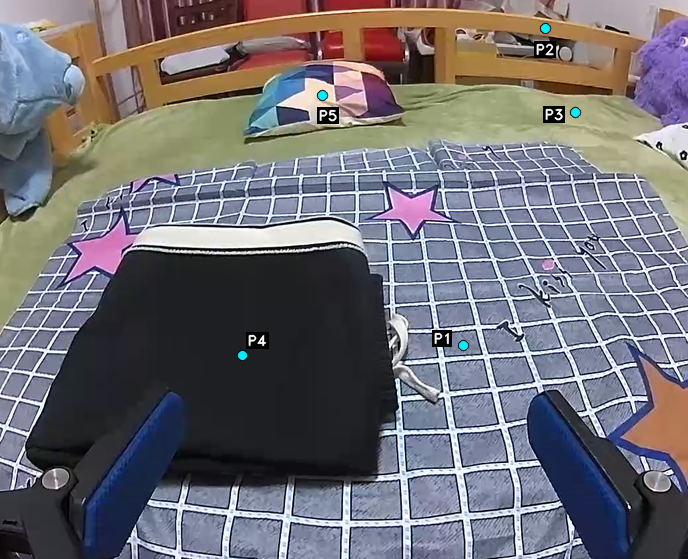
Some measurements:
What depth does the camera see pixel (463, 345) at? around 38.9 centimetres
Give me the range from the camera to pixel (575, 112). around 98.3 centimetres
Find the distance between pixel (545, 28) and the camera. around 100.1 centimetres
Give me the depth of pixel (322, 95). around 89.5 centimetres
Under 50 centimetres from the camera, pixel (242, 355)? yes
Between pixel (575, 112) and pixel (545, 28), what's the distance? around 30.7 centimetres
